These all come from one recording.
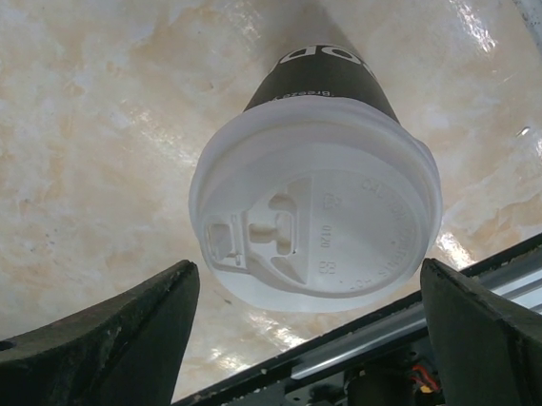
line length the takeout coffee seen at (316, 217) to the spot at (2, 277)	33.6 cm
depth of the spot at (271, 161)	12.2 cm
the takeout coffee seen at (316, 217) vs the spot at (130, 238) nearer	the takeout coffee seen at (316, 217)
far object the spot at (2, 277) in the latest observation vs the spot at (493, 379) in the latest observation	the spot at (2, 277) in the latest observation
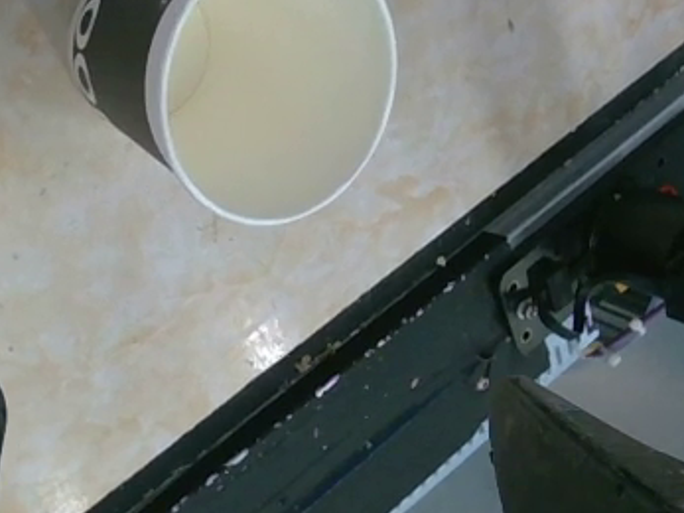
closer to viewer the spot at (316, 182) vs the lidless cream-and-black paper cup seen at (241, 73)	the spot at (316, 182)
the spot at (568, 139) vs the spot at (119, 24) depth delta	26.1 cm
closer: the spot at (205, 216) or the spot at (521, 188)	the spot at (205, 216)
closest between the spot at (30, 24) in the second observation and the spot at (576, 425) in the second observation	the spot at (576, 425) in the second observation
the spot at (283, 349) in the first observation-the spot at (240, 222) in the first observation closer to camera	the spot at (240, 222) in the first observation
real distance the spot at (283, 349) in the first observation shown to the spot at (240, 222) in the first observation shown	28.8 cm
